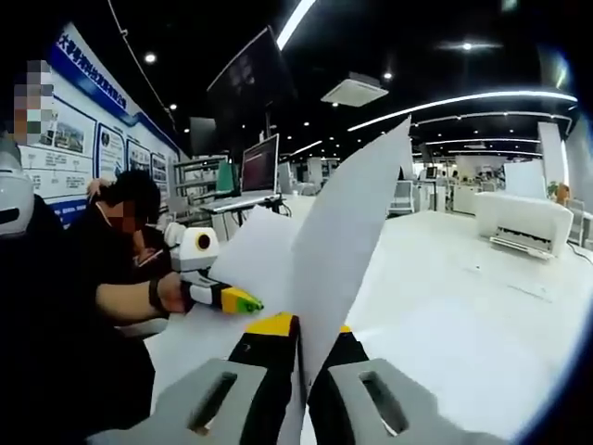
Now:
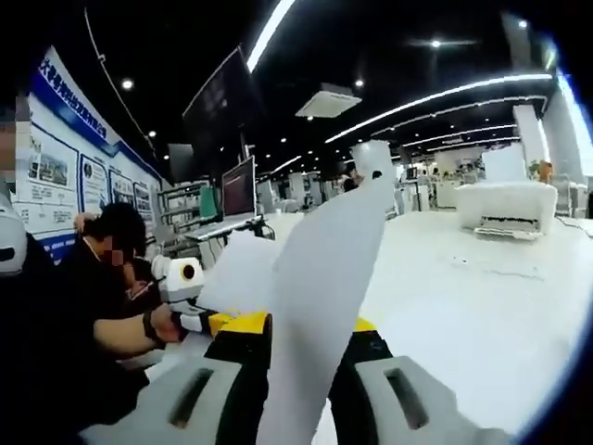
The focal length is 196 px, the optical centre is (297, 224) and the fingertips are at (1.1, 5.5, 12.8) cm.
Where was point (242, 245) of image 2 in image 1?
[260, 219]
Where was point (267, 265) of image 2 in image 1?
[284, 242]
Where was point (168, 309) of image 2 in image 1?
[177, 278]
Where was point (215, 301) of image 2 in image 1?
[228, 275]
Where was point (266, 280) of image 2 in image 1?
[282, 257]
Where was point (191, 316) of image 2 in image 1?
[202, 287]
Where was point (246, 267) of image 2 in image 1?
[263, 243]
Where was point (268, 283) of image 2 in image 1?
[285, 261]
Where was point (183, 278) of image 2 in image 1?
[198, 247]
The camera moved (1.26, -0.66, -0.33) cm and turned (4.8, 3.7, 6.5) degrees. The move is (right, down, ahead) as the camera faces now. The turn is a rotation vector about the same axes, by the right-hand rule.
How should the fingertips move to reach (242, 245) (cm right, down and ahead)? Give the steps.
Match in image 1: (260, 219)
Lens distortion: small
With the camera's turn undone = (260, 219) rotated by (-4.8, -3.7, -6.5) degrees = (247, 240)
Disparity in x = 247 − 242 = 5 px, too small to triangulate
Estimated depth ≈ 28.8 cm
Right of the camera ≈ -8.3 cm
Down from the camera ≈ 3.1 cm
From the fingertips = (right, down, depth) − fingertips = (-8.3, 3.1, 28.8) − (1.1, 5.5, 12.8) = (-9.4, -2.4, 16.0) cm
Between the fingers? no
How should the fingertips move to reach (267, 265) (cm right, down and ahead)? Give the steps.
Match in image 1: (284, 242)
Lens distortion: small
With the camera's turn undone = (284, 242) rotated by (-4.8, -3.7, -6.5) degrees = (274, 261)
Disparity in x = 274 − 267 = 7 px, too small to triangulate
Estimated depth ≈ 25.3 cm
Right of the camera ≈ -4.0 cm
Down from the camera ≈ 5.4 cm
From the fingertips = (right, down, depth) − fingertips = (-4.0, 5.4, 25.3) − (1.1, 5.5, 12.8) = (-5.1, -0.1, 12.5) cm
Between the fingers? no
